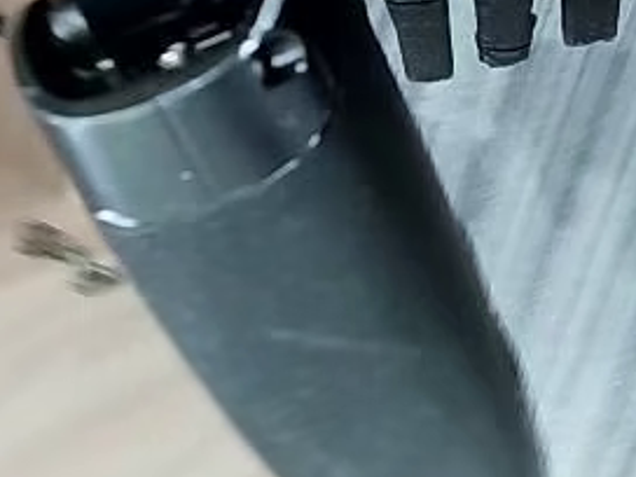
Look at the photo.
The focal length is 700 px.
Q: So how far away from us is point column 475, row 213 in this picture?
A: 0.628 m.
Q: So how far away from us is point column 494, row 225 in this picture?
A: 0.623 m.
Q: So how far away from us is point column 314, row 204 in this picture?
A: 0.072 m.
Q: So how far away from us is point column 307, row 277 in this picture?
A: 0.077 m.
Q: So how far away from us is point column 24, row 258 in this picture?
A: 0.579 m.
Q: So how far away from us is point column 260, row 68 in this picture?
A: 0.063 m.
